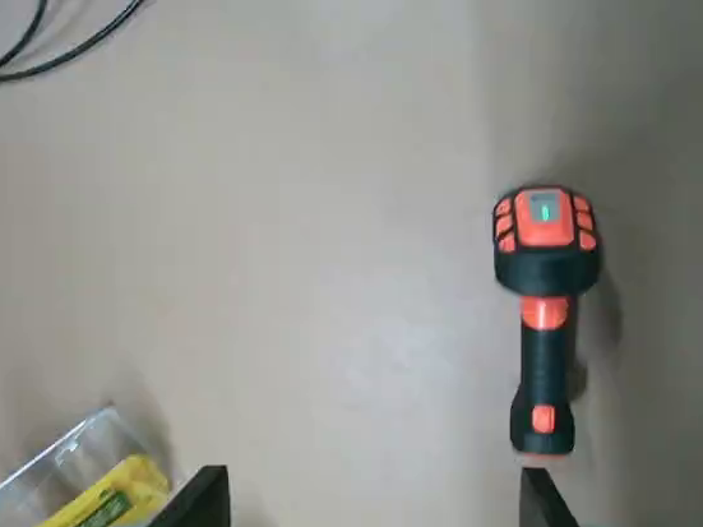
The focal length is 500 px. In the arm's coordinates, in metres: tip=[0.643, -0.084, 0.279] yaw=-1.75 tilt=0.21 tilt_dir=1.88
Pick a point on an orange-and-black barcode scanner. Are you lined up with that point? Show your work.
Orange-and-black barcode scanner: at (545, 230)
Where the gripper would land: (461, 300)
Offset right in the picture ≈ 0.061 m
Offset up in the picture ≈ 0.064 m
Picture right, in the arm's axes = (cos(yaw), sin(yaw)) = (cos(-1.75), sin(-1.75)) = (-0.178, -0.984)
Picture up, in the arm's axes = (-sin(yaw), cos(yaw)) = (0.984, -0.178)
Move = offset right × picture right + offset up × picture up = 0.061 × (-0.178, -0.984) + 0.064 × (0.984, -0.178) = (0.052, -0.071) m
New position = tip + move = (0.643, -0.084) + (0.052, -0.071) = (0.695, -0.155) m
Distance to move = √(0.052² + (-0.071)²) = 0.088 m
Lined up (within 0.02 m)? 0.088 ≥ 0.02, so no
